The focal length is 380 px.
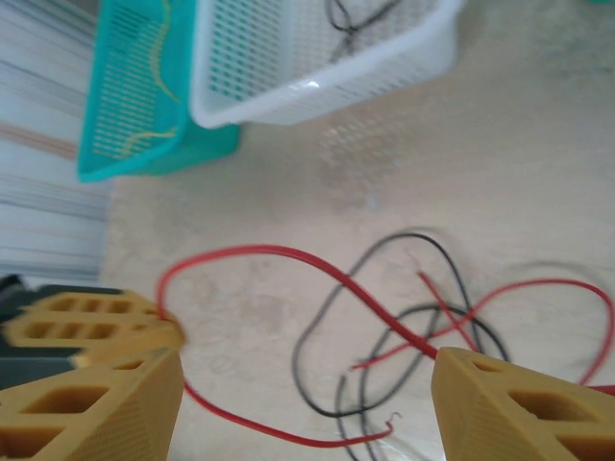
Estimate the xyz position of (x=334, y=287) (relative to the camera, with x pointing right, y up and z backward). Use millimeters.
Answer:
(28, -57, -361)

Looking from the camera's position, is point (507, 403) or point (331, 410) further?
point (331, 410)

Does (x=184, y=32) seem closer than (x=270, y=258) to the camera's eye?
No

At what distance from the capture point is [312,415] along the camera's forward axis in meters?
0.354

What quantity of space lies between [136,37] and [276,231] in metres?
0.436

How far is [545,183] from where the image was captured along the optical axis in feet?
0.875

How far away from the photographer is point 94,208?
734 mm

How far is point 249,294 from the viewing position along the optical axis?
43.1 centimetres

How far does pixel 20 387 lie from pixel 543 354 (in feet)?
0.933

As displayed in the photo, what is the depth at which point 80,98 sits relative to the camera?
0.730 m

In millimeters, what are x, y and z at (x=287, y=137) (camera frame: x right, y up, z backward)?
(-20, 103, -433)

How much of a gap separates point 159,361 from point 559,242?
26.9 centimetres

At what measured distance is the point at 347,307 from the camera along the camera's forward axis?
35.0cm

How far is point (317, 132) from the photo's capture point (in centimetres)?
40.6

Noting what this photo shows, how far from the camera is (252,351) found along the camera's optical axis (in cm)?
41.3

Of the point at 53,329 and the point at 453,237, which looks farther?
the point at 453,237

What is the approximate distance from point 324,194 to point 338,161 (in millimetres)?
36

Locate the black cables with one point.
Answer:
(311, 329)

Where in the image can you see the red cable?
(288, 254)
